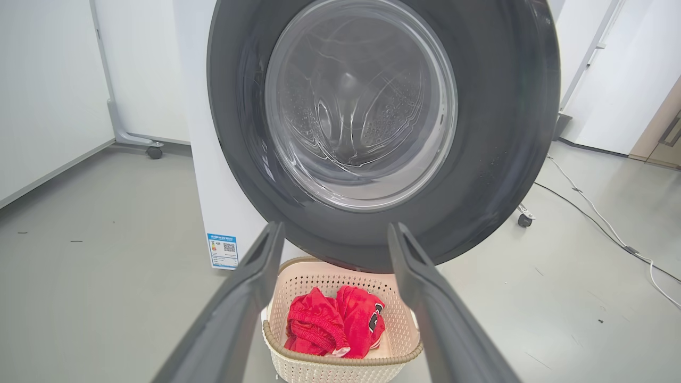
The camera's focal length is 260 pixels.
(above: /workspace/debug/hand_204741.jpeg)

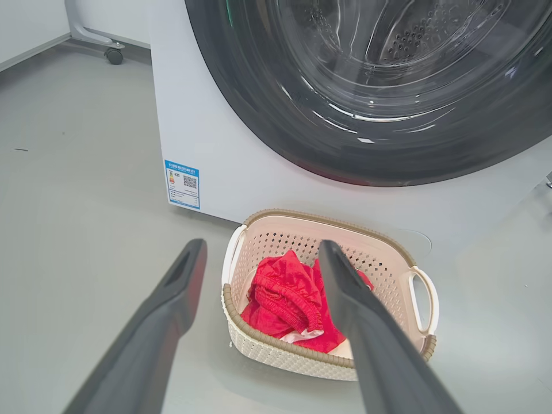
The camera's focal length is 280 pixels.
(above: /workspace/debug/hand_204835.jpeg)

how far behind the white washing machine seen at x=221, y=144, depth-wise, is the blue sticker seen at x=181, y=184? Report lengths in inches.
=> ~3 inches
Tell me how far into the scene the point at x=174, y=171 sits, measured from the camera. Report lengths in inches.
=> ~20 inches
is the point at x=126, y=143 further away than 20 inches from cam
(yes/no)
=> yes
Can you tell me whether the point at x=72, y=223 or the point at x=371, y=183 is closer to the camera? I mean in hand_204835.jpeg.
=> the point at x=371, y=183
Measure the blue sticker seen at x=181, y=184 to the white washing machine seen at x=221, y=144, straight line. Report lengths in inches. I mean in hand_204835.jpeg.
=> ~5 inches
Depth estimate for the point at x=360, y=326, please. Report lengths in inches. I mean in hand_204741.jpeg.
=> ~19 inches
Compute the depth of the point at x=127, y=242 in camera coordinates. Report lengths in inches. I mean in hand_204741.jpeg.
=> ~26 inches
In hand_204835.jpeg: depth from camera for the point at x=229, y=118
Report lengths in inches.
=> ~16 inches
